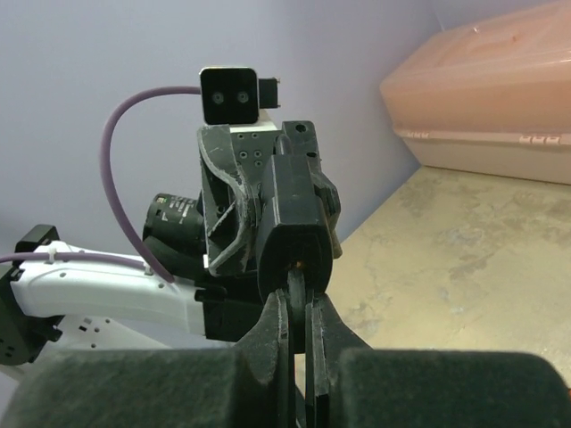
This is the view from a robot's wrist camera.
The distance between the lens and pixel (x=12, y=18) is 56.7 centimeters.
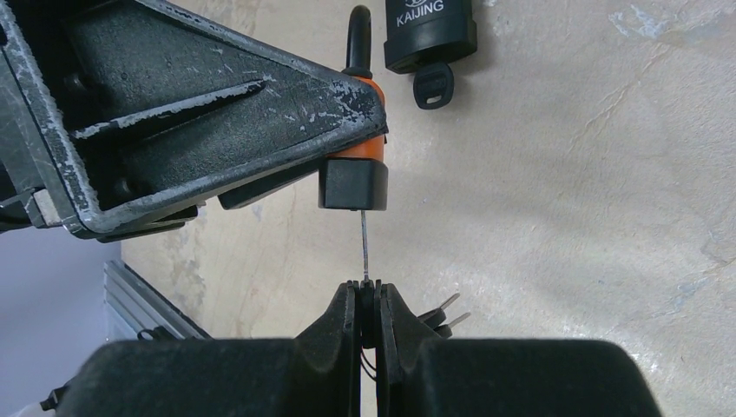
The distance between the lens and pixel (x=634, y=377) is 3.2 centimeters.
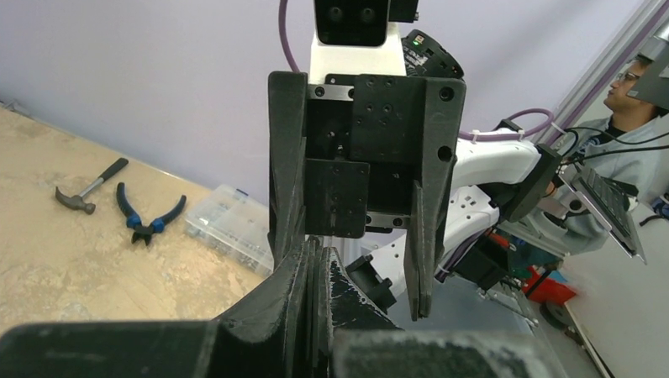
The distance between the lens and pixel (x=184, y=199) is 67.9 centimeters.
